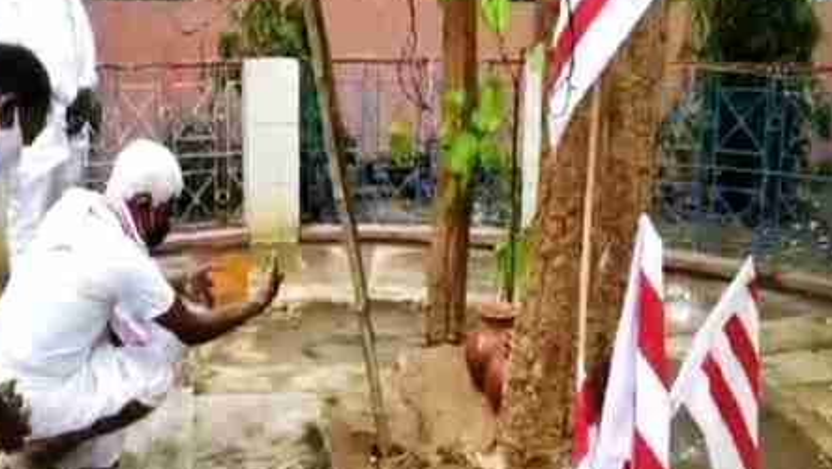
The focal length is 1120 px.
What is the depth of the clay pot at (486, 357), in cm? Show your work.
Endpoints: (508, 303), (494, 412)
True span ≈ 40.2 cm
Span in pixels = √((508 - 494)² + (412 - 303)²) = 110 px
Distance from the camera = focal length · true span / span in pixels = 1120 · 40.2 / 110 = 409.3 cm
